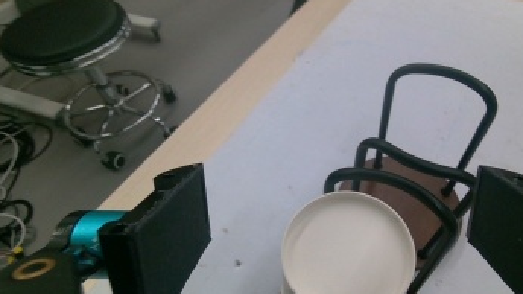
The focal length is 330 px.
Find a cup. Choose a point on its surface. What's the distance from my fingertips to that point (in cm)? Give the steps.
Where the fingertips would meet: at (336, 200), depth ≈ 11.4 cm
Cup: at (344, 270), depth ≈ 12.7 cm
Ahead = object depth - fingertip depth = 12.7 - 11.4 = 1.3 cm
Right of the fingertips ≈ 0.4 cm
Down from the fingertips ≈ 2.8 cm
Straight-line distance = sqrt(ahead^2 + right^2 + down^2) = sqrt(1.3^2 + 0.4^2 + 2.8^2) = 3.1 cm
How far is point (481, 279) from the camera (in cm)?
25.9
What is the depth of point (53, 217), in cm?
106.0
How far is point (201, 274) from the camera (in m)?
0.270
